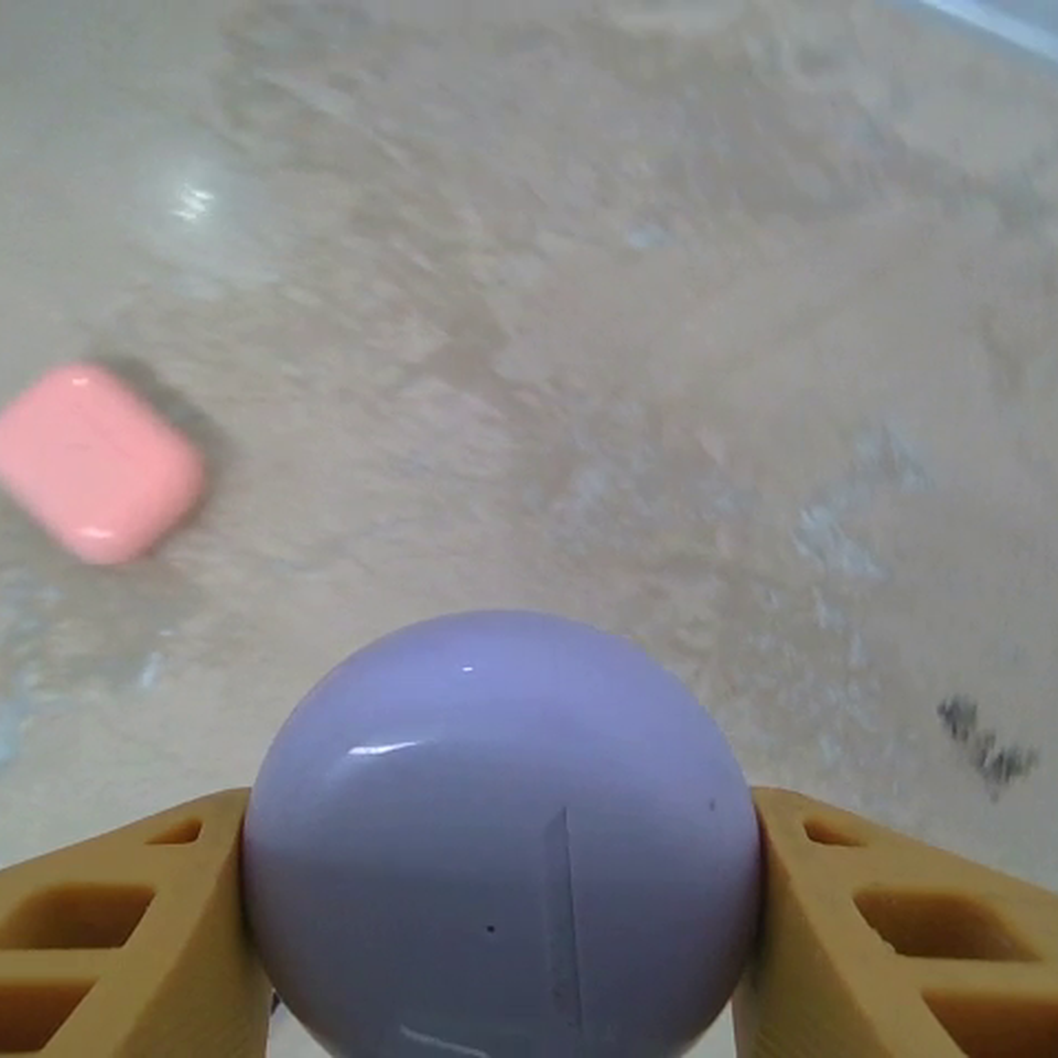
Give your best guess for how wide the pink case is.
approx. 58 millimeters

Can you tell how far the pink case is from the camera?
approx. 243 millimeters

